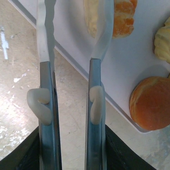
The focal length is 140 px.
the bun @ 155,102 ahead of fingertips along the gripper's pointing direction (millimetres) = 108
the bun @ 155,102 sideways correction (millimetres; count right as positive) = +129
